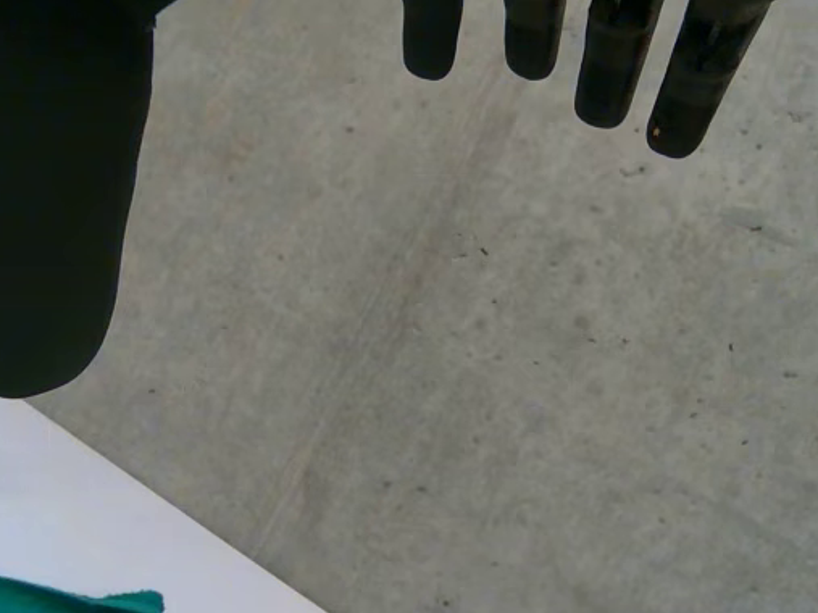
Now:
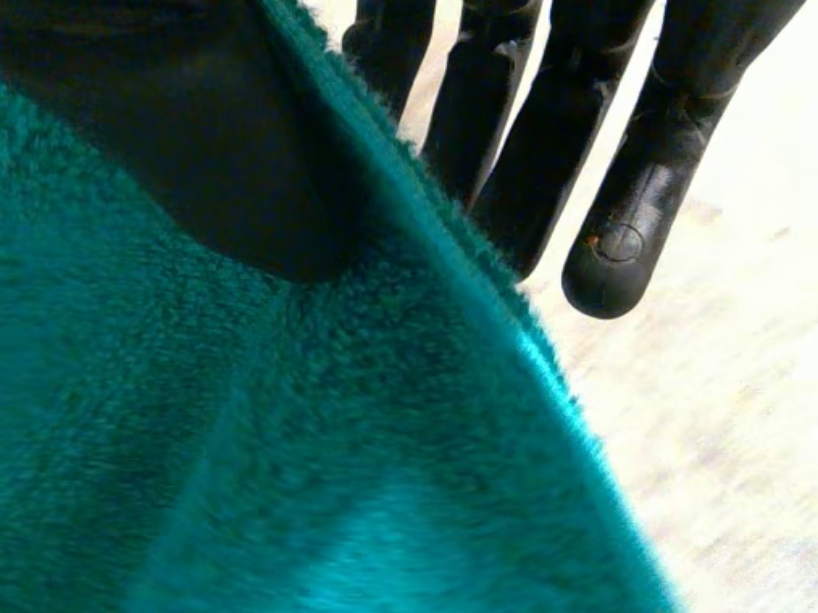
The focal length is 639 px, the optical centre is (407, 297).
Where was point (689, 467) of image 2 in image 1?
out of view
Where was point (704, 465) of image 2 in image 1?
out of view
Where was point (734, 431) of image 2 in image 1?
out of view
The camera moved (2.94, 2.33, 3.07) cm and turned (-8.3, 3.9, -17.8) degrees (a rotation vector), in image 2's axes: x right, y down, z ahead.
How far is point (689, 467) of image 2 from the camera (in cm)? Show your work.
In image 1: out of view, so can't triangulate
Depth by eye: about 60.7 cm
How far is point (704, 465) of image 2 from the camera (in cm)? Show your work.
In image 1: out of view, so can't triangulate
Depth by eye: about 60.5 cm
